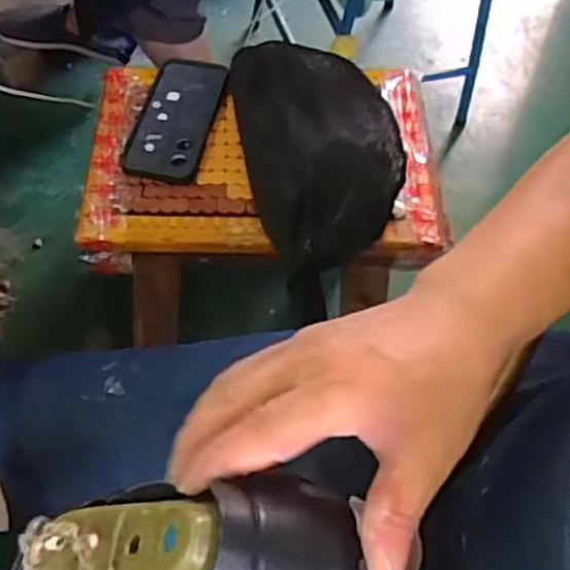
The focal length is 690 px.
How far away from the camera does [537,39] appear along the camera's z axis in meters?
1.567

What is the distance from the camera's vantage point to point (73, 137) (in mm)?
1273

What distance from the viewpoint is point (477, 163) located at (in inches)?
52.61

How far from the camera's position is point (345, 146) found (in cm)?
63.6

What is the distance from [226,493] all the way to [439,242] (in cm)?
42.7

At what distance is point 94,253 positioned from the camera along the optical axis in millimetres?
655

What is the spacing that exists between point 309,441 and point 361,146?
1.283ft

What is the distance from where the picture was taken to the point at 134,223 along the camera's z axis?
0.653m

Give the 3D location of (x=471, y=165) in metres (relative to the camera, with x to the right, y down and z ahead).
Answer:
(0.340, -0.233, 1.333)

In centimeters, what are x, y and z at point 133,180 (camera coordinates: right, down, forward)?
(-15.5, -10.8, 67.4)

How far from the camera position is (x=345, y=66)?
2.335 feet

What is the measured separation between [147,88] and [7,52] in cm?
71.4

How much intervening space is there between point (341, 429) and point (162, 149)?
45.1 centimetres

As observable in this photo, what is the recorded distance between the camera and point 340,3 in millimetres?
1260

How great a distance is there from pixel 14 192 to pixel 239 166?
714 millimetres

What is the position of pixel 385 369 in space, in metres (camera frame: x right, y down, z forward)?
(0.040, 0.033, 0.308)

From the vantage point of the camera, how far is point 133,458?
1.625 feet

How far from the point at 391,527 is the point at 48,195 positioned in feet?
3.568
